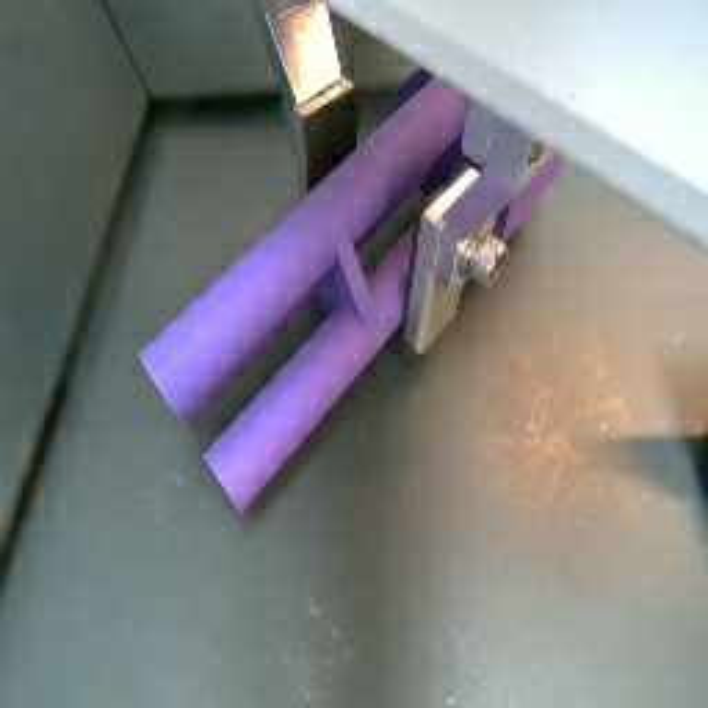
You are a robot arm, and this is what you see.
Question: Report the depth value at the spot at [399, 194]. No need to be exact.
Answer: 0.14 m

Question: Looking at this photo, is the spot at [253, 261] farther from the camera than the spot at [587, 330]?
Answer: no

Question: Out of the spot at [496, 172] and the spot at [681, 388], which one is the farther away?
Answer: the spot at [681, 388]

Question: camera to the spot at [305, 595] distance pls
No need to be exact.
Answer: 0.12 m

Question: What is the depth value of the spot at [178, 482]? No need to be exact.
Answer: 0.13 m

